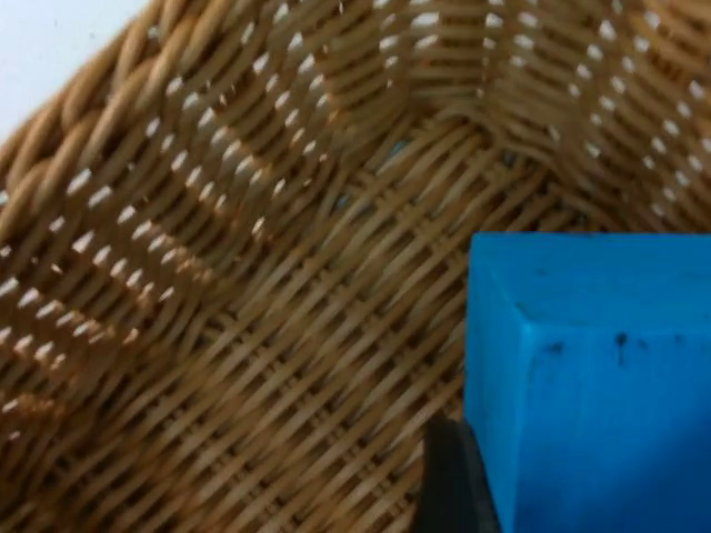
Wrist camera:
Which is closer to where the photo was taken from, point (437,100) or the blue cube at (589,379)? blue cube at (589,379)
Estimate depth: point (614,479). (Unit: centimetres) 9.5
How far is point (110,70) from where the picture was taken (centimetres)? 12.0
depth from camera for point (591,371)
(Unit: centimetres) 9.3
Estimate the camera's range to point (60,160). (Unit: centimetres) 12.1
I want to know how far point (628,381) is from the camera. (Unit: centimetres) 9.3
